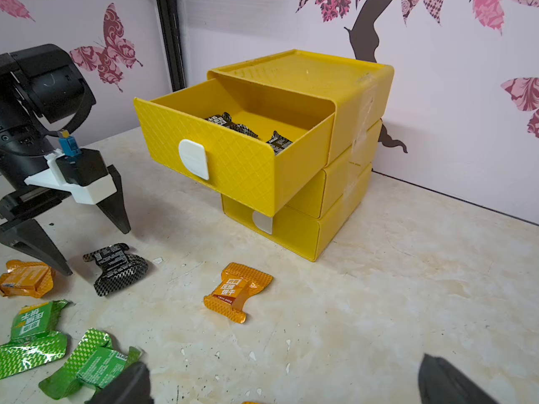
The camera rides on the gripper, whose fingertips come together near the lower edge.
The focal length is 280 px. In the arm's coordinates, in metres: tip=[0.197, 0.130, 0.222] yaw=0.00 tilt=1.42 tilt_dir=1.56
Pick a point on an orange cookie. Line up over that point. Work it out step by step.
Orange cookie: pixel (24, 278)
Spot straight below the gripper: below the image
Offset right in the image ≈ -0.332 m
Offset up in the image ≈ 0.198 m
Image right, in the arm's axes = (cos(yaw), sin(yaw)) = (cos(0.00), sin(0.00)) = (1.000, 0.000)
Image up, in the arm's axes = (-sin(yaw), cos(yaw)) = (0.000, 1.000)
Move = offset right · image right + offset up · image up = -0.332 · (1.000, 0.000) + 0.198 · (0.000, 1.000) = (-0.332, 0.198) m
Target = tip + move = (0.197, 0.130) + (-0.332, 0.198) = (-0.135, 0.328) m
Distance to move = √((-0.332)² + 0.198²) = 0.387 m
Lined up before the move (within 0.02 m)? 0.387 ≥ 0.02, so no
